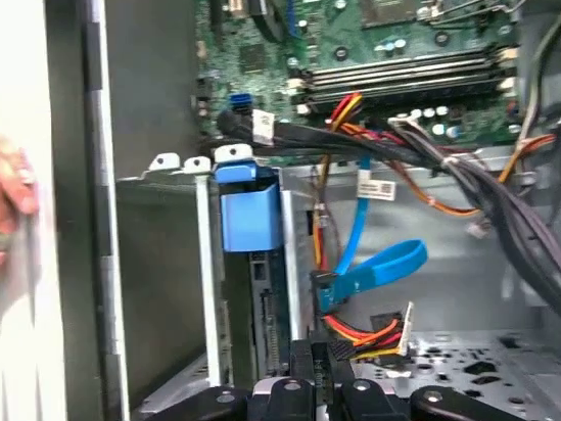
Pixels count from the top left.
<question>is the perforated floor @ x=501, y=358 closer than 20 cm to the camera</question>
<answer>no</answer>
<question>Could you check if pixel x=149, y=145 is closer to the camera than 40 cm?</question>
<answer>yes</answer>
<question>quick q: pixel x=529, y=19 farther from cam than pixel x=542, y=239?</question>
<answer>yes</answer>
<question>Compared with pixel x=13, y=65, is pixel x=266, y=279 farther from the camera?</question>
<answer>no</answer>
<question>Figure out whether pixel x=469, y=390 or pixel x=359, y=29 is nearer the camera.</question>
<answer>Pixel x=469, y=390 is nearer.</answer>
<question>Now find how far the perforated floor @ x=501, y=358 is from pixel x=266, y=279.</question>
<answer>roughly 18.9 cm</answer>
